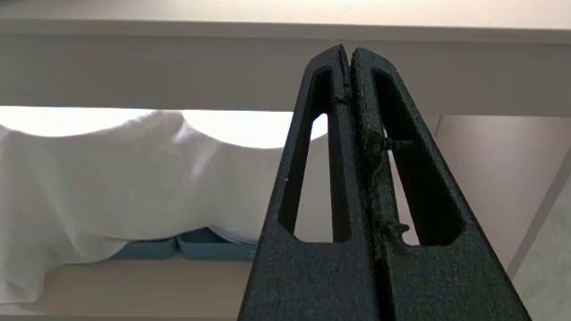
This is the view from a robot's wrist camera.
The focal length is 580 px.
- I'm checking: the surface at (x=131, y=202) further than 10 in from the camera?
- yep
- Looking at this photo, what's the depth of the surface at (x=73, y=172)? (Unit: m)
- about 0.726 m
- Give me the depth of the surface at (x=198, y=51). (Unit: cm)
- about 45.1 cm
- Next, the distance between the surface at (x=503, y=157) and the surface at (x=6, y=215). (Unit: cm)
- about 63.1 cm
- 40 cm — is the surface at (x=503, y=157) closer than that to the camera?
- nope
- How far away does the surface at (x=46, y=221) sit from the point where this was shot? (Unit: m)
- about 0.776 m
